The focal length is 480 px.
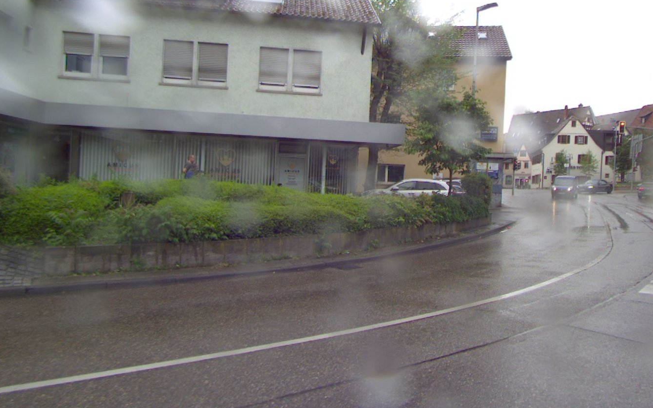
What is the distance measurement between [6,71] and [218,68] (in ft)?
20.7

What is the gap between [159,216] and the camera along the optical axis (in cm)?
827

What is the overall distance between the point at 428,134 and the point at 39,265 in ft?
32.1

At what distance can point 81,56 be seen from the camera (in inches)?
789

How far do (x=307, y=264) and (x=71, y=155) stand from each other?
11128 millimetres

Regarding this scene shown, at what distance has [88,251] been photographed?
7840 millimetres

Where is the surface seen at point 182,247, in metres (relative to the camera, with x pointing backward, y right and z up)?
(-8.58, -2.51, -0.72)

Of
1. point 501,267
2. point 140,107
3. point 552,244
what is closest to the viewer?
point 501,267

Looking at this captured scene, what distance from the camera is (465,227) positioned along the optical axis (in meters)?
15.2

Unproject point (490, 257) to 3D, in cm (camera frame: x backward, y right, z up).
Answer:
(-1038, 356, -111)

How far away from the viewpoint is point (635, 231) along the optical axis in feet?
51.9

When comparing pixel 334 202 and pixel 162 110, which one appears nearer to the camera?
pixel 334 202

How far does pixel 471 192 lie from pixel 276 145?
23.8 ft

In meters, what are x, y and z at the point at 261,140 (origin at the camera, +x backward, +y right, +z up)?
(-17.33, -2.31, 2.22)

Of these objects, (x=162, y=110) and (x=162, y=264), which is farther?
(x=162, y=110)

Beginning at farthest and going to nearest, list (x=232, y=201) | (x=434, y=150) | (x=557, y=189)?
(x=557, y=189) → (x=434, y=150) → (x=232, y=201)

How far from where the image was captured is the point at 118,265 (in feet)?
26.3

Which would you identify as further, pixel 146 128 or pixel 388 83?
pixel 388 83

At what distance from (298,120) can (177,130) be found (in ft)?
13.8

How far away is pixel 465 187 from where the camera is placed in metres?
17.4

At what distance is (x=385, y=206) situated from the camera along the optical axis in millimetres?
12017

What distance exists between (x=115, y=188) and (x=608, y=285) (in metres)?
9.30

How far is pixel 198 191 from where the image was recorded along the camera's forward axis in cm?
1064
